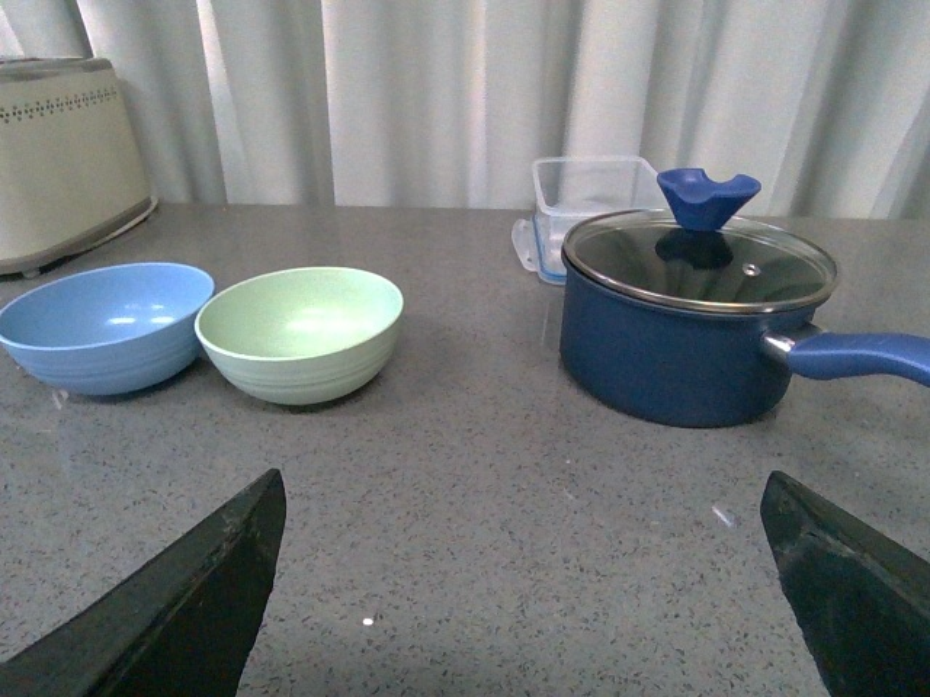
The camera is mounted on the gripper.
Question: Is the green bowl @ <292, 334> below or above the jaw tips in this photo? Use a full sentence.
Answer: The green bowl @ <292, 334> appears above the jaw tips in the photo.

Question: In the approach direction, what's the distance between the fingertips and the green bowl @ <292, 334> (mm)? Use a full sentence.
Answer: For the fingertips to be even with the green bowl @ <292, 334>, the arm must advance 310 millimetres.

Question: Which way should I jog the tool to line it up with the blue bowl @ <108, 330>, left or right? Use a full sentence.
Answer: Relative to the end effector, the blue bowl @ <108, 330> falls on the left.

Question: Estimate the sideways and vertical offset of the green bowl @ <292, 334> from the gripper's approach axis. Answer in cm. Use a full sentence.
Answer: It's 14.0 centimetres to the left and 13.5 centimetres down in the gripper's frame.

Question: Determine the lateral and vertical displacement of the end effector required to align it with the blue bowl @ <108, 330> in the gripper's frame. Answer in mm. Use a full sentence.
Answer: Move the gripper 284 millimetres to the left and 135 millimetres down.

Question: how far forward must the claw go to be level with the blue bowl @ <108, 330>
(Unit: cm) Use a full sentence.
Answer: The forward offset of the blue bowl @ <108, 330> from the gripper's fingertips along the tool axis is 31.5 centimetres.

